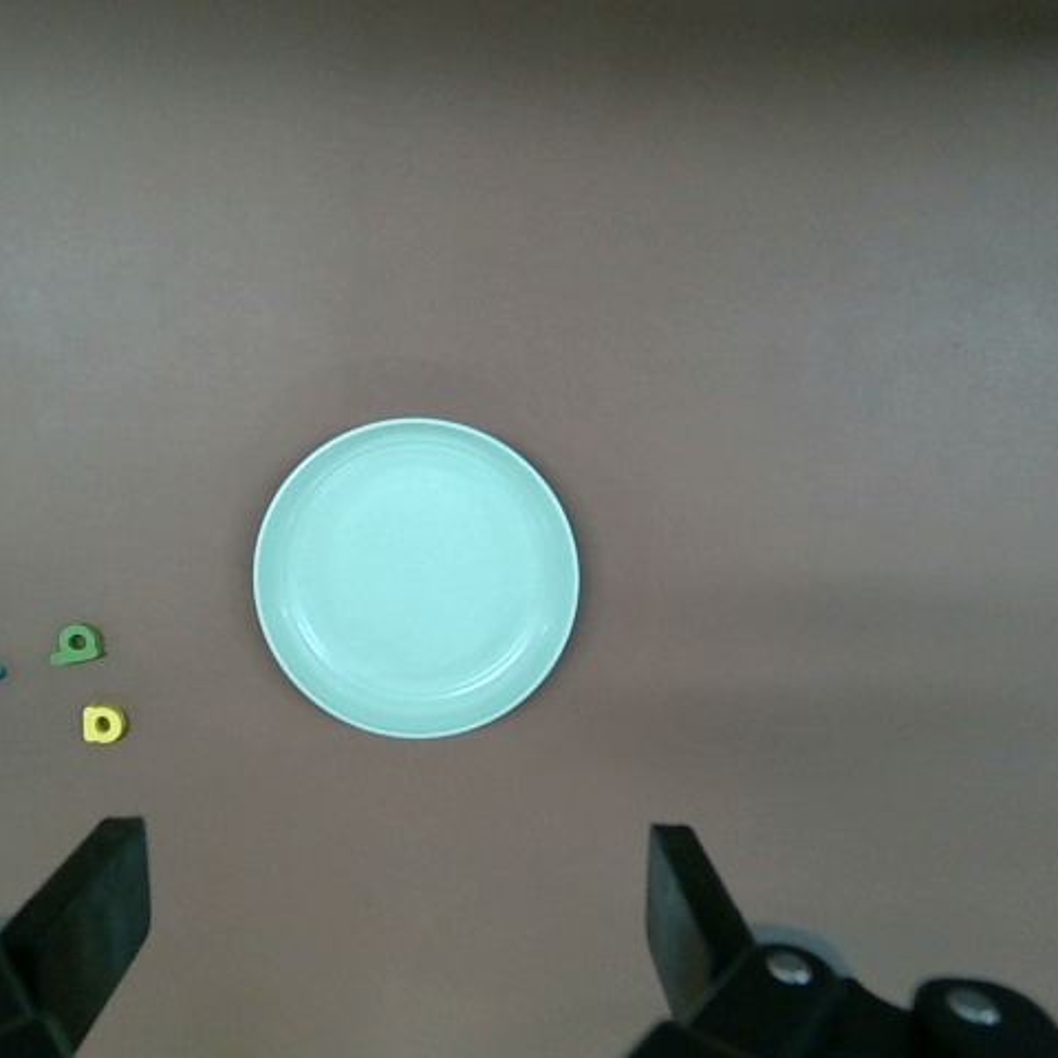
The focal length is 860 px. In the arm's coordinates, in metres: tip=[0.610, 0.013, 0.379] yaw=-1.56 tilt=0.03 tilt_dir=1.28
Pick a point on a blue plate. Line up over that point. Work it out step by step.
Blue plate: at (415, 549)
Where the gripper would land: (456, 563)
Error right in the image ~ -0.026 m
Error up in the image ~ 0.009 m
Image right, in the arm's axes = (cos(yaw), sin(yaw)) = (cos(-1.56), sin(-1.56)) = (0.011, -1.000)
Image up, in the arm's axes = (-sin(yaw), cos(yaw)) = (1.000, 0.011)
Move = error right * image right + error up * image up = -0.026 * (0.011, -1.000) + 0.009 * (1.000, 0.011) = (0.009, 0.026) m
New position = tip + move = (0.610, 0.013) + (0.009, 0.026) = (0.619, 0.039) m
Length of the move = sqrt(0.009**2 + 0.026**2) = 0.028 m
Lined up before moving (within 0.02 m)? 0.028 >= 0.02, so no
